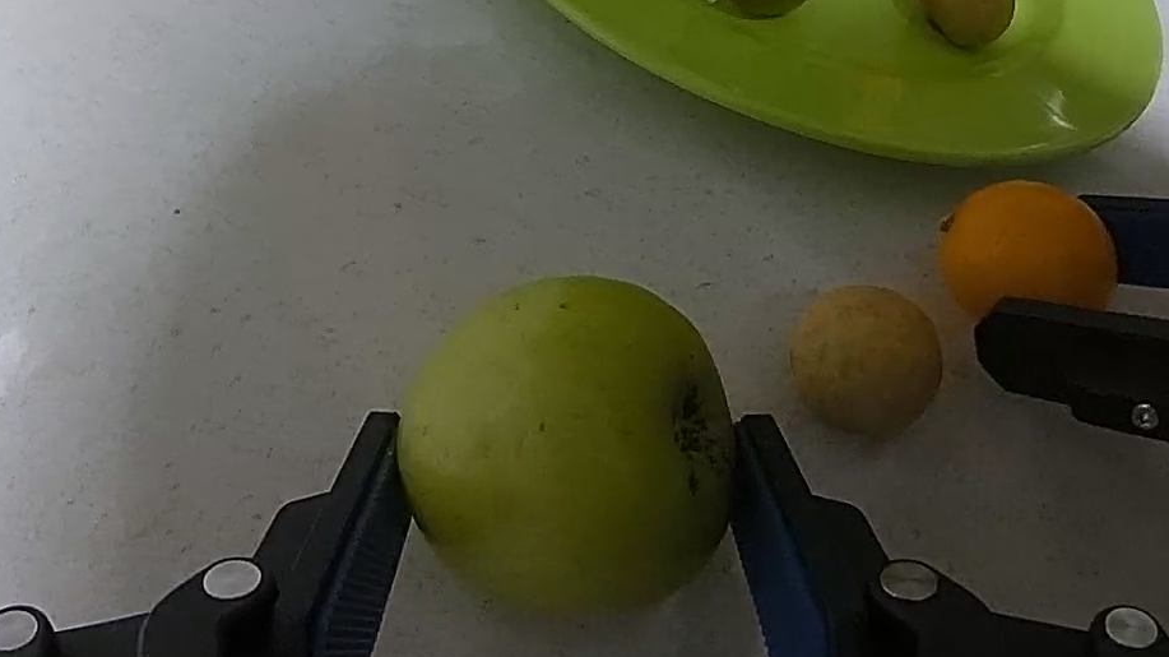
Could you tell me the width of the large green fruit seen at (566, 428)?
1: 2.9 cm
2: 4.5 cm
2
Which lies at the greater depth: the large green fruit seen at (566, 428) or the orange seen at (1020, 237)?
1: the large green fruit
2: the orange
2
how far away is the small tan fruit seen at (864, 347) from the camera in this shot
1: 37.6 cm
2: 65.3 cm
3: 12.5 cm
4: 21.7 cm
3
